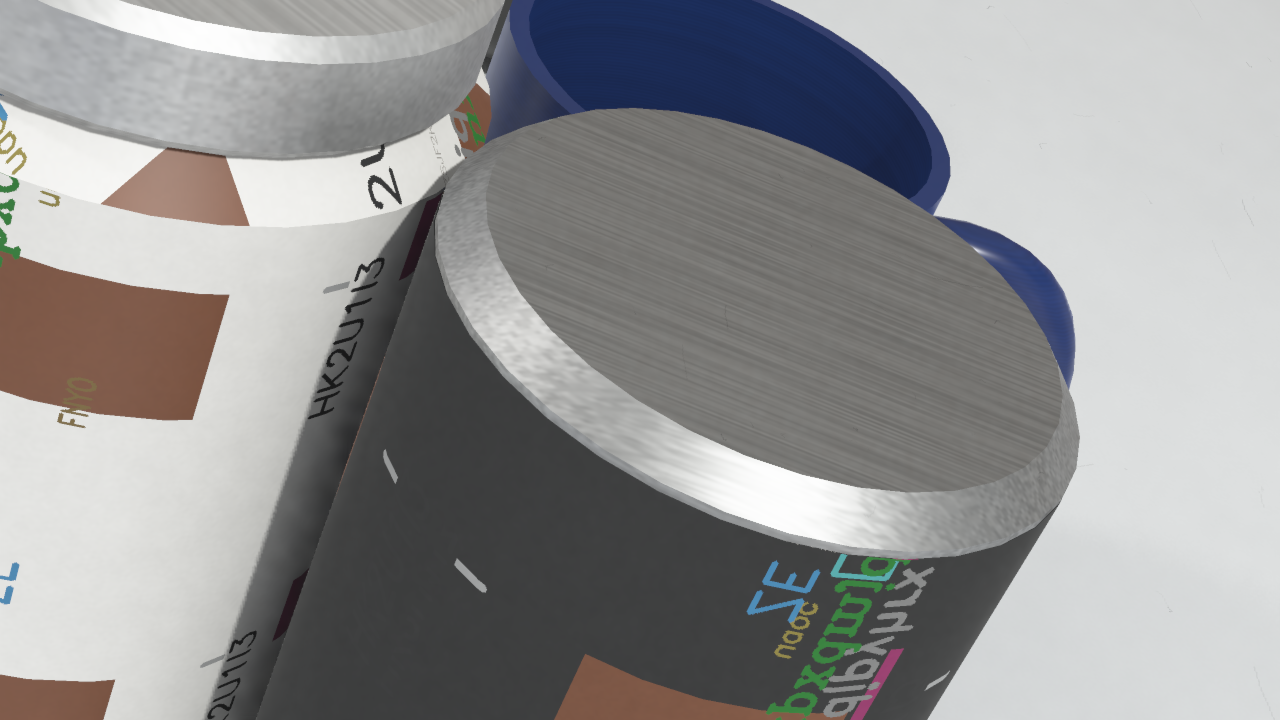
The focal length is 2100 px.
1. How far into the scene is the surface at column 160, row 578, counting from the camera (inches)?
9.7 inches
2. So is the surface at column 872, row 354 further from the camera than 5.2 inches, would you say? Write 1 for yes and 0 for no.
1
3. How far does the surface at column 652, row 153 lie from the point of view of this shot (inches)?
9.4 inches
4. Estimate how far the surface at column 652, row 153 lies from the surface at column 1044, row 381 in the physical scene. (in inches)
2.0 inches
